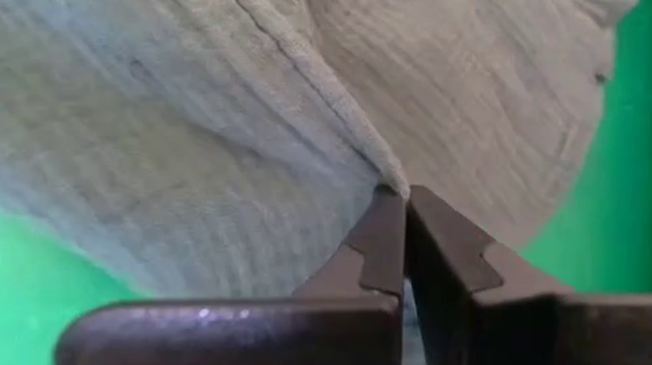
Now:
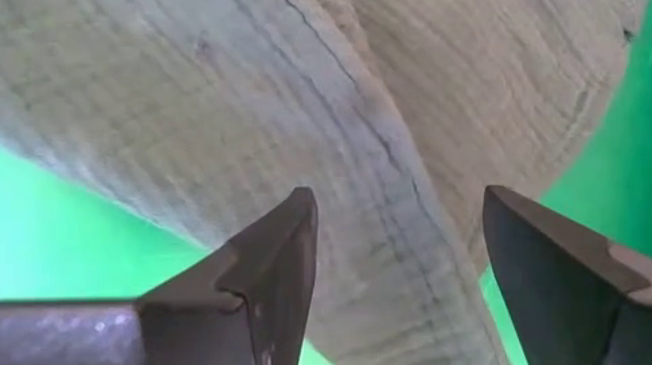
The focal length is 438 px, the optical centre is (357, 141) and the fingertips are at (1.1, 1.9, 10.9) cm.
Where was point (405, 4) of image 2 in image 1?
[383, 38]
